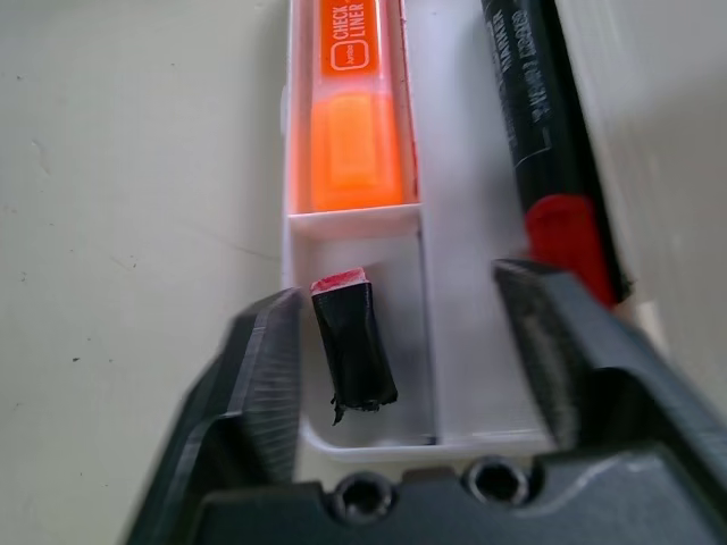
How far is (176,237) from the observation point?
5.38 inches

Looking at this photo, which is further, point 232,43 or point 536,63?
point 232,43

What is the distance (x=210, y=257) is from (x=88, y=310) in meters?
0.039

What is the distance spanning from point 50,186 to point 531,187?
0.149 meters

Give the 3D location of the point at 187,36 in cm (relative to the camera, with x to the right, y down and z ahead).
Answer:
(-6.2, -8.7, 16.3)

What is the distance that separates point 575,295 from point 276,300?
6.4 cm

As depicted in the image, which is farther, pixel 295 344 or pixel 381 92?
pixel 381 92

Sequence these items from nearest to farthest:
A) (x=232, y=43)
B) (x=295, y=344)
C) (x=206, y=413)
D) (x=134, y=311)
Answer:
(x=206, y=413), (x=295, y=344), (x=134, y=311), (x=232, y=43)

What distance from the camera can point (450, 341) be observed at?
0.394 ft

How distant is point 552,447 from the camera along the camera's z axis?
107 mm

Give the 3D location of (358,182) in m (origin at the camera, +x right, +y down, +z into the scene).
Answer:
(0.000, -0.025, 0.123)

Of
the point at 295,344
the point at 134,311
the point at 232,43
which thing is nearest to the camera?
the point at 295,344

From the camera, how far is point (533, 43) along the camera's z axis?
0.128 meters

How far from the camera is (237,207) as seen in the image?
0.139 metres

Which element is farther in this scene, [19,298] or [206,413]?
[19,298]

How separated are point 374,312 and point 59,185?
0.368 ft

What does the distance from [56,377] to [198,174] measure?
0.072 metres

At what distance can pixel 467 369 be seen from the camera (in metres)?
0.117

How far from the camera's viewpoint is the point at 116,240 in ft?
0.451

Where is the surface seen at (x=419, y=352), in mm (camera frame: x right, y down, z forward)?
(16, 21, 119)

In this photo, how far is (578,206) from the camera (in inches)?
4.36

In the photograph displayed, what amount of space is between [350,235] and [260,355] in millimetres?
62

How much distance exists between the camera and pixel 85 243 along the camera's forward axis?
0.452 ft
